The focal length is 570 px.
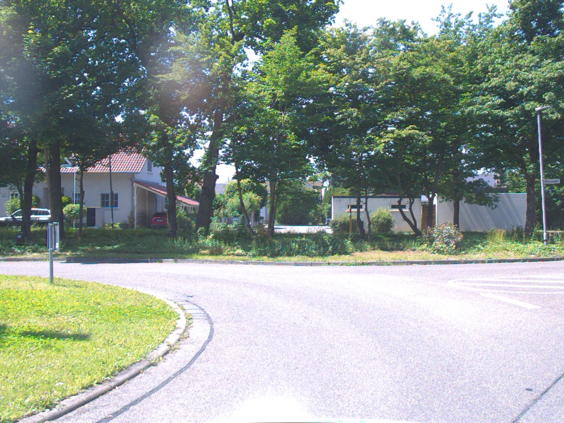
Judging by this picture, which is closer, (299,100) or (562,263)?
(562,263)

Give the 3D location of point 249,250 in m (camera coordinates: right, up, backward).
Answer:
(-1.11, -1.25, -19.31)

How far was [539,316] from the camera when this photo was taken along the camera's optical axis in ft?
26.9

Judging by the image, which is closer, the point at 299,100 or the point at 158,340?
the point at 158,340

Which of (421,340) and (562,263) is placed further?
(562,263)

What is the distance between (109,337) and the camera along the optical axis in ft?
21.0

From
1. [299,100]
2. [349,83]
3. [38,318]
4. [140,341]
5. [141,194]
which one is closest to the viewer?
[140,341]

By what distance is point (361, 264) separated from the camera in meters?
17.4

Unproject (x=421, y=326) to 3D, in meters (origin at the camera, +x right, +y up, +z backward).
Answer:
(1.83, -1.45, -7.46)

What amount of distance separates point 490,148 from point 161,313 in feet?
74.1

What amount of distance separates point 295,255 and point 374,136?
5338 millimetres

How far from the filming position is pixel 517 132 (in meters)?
23.3

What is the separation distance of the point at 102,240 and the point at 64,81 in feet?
25.7

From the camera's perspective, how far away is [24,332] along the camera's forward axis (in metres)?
6.32

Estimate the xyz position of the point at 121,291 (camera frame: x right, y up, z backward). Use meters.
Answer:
(-2.89, -1.37, -10.31)

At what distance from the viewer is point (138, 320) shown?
7.34m

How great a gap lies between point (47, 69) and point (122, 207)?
2420 centimetres

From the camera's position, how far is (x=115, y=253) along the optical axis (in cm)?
2088

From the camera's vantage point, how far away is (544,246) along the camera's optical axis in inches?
768

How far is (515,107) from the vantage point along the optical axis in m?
21.7

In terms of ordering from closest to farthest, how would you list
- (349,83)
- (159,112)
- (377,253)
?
(377,253), (349,83), (159,112)

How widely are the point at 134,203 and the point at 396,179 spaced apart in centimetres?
2359

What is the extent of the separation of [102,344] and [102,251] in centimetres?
1643
